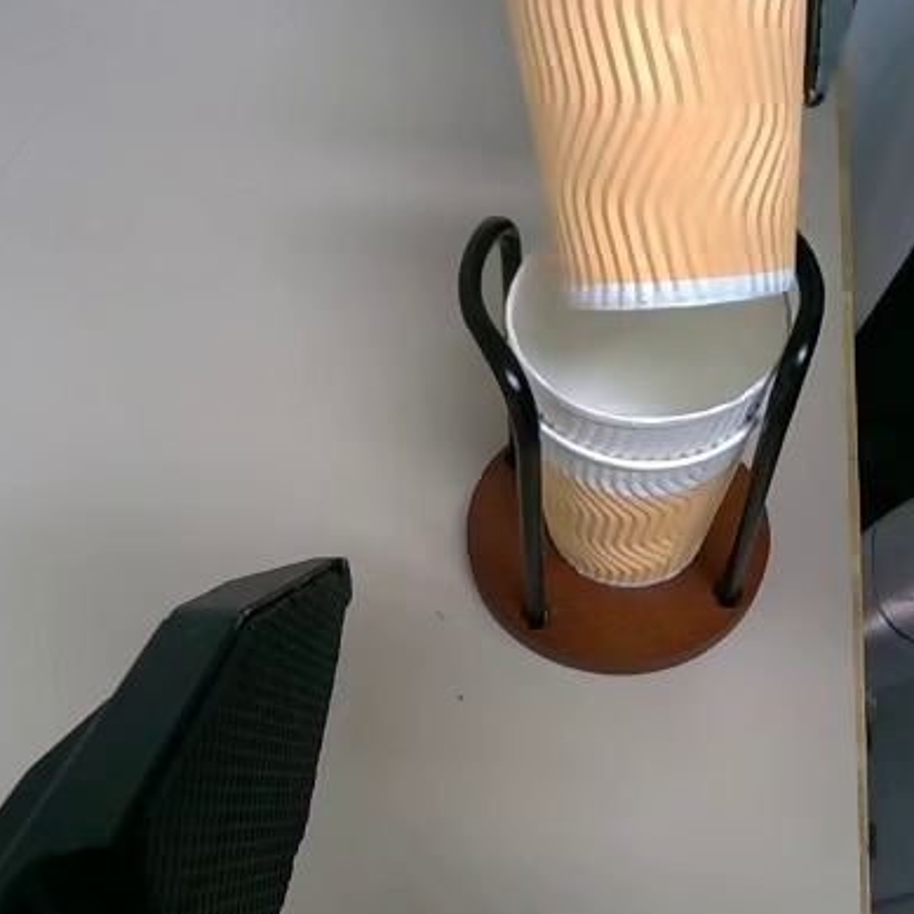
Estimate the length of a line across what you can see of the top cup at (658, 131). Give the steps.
Physical span ≈ 5.1 cm
Edges: (534, 131), (797, 131)
Apparent span = 797 - 534 = 263 px
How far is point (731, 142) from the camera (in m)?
0.17
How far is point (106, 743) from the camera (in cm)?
6.6
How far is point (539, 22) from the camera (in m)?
0.17
